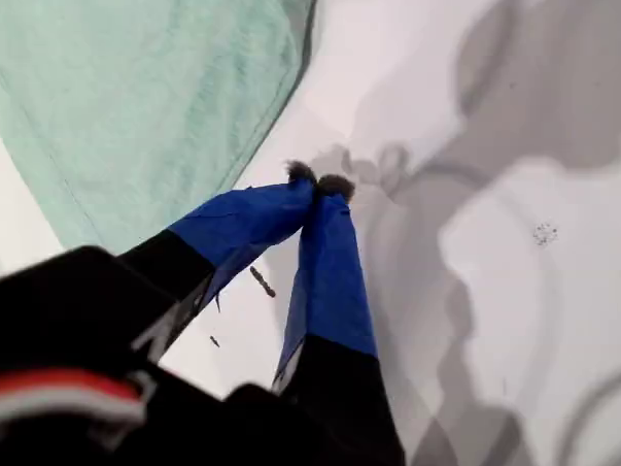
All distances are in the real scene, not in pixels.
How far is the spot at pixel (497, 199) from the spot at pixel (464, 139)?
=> 0.9 inches.
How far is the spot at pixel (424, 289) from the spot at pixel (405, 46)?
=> 3.3 inches.
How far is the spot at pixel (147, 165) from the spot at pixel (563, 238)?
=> 7.4 inches.
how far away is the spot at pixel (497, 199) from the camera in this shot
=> 6.3 inches.
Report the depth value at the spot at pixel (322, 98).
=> 7.5 inches.
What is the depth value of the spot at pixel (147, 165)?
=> 9.9 inches.
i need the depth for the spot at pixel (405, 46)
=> 6.7 inches.
